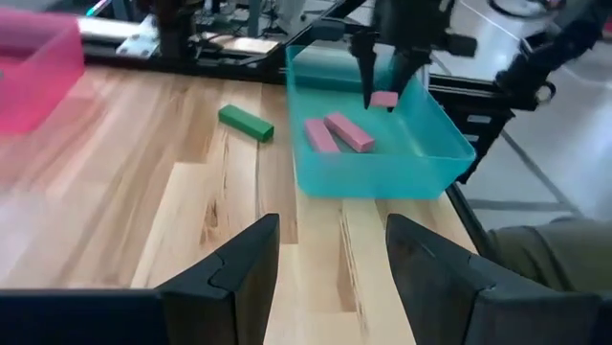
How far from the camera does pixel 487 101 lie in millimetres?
574

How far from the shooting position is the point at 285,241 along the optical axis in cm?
29.1

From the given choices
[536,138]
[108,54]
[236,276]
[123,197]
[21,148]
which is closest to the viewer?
[236,276]

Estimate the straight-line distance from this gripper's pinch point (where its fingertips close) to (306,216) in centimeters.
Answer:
20.9

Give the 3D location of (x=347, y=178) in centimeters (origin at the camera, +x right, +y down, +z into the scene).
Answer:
(4.1, 0.3, 32.0)

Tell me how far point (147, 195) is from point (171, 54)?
27.1 centimetres

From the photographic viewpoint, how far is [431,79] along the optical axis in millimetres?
585

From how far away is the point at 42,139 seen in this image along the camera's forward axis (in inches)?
13.38

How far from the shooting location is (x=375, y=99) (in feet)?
1.263

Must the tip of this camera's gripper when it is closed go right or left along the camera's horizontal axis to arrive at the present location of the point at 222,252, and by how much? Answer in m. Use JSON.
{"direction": "left", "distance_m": 0.031}

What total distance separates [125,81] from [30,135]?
15.2 centimetres

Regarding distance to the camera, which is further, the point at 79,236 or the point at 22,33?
the point at 22,33

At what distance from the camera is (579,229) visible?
0.544 m

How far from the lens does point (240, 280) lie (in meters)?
0.062

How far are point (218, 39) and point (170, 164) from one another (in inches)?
13.04

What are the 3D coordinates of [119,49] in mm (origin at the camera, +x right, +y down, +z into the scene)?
(-294, -196, 478)

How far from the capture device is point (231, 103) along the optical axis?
0.457 meters

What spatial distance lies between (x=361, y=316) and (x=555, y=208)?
1976 mm

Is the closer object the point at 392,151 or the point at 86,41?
the point at 392,151

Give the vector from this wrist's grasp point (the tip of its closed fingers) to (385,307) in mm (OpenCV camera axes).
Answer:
(55, 91, 148)

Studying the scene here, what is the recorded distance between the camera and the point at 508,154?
6.708 feet

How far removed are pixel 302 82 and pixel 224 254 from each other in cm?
47.2

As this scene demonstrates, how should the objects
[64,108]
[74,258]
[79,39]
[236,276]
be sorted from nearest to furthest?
[236,276], [74,258], [64,108], [79,39]

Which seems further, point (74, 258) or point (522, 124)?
point (522, 124)

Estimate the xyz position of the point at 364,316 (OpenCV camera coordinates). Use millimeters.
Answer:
(46, 114, 249)

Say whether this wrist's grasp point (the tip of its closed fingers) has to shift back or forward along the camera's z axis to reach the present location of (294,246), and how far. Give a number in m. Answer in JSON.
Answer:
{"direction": "forward", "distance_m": 0.179}

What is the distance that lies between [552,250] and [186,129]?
612 mm
